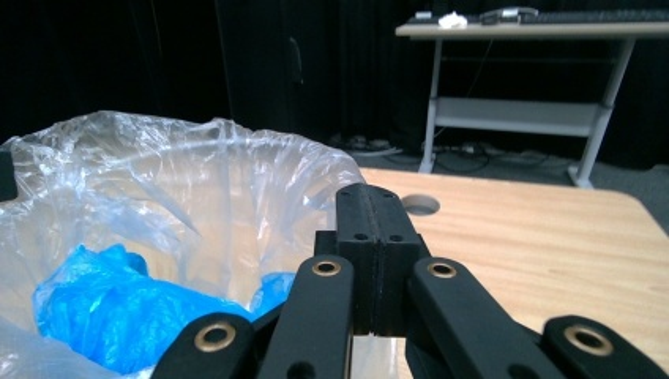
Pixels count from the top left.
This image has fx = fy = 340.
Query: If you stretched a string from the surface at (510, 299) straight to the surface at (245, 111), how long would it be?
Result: ~1375 mm
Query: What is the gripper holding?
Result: The gripper doesn't appear to be holding anything.
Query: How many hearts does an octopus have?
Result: Three hearts
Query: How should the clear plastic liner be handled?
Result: Pinch it gently by its rim, as thin plastic can tear or snag.
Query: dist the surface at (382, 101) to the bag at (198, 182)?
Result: ~1939 mm
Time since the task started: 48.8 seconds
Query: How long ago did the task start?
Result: The task started 48.8 seconds ago.
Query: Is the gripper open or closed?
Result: The gripper is closed, with its fingers pressed together.
